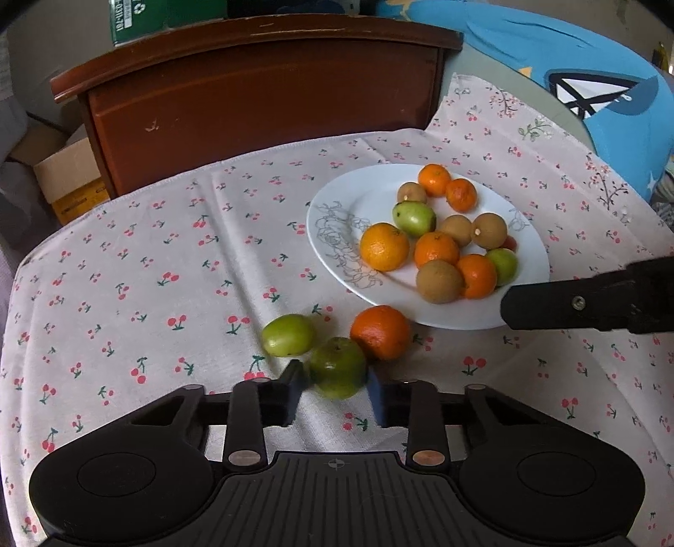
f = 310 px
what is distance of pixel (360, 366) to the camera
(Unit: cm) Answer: 15.0 centimetres
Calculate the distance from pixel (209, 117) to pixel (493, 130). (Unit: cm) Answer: 34.1 centimetres
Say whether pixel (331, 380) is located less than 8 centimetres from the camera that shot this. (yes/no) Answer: No
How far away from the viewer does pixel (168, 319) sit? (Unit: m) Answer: 0.190 metres
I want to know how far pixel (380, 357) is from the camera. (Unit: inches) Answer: 6.5 inches
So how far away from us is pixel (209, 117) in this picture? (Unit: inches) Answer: 11.0 inches
